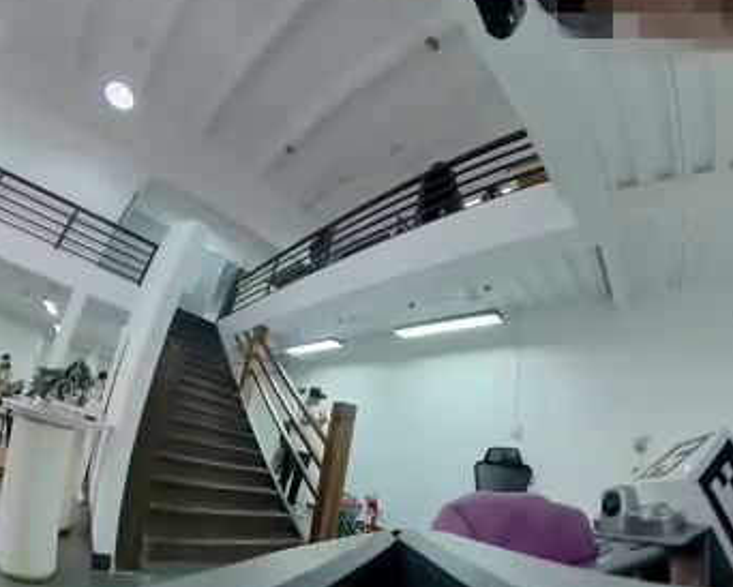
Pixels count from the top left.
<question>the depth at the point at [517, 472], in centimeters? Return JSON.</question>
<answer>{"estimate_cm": 229.0}</answer>
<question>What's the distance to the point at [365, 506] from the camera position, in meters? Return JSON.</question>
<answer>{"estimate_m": 3.202}</answer>
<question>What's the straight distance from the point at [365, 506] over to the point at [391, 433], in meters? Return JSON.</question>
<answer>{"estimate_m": 0.933}</answer>
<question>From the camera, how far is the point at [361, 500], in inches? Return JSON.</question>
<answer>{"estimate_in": 131.8}</answer>
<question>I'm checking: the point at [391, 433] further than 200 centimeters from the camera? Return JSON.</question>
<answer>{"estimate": true}</answer>
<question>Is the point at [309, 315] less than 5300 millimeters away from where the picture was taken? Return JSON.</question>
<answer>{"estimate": true}</answer>
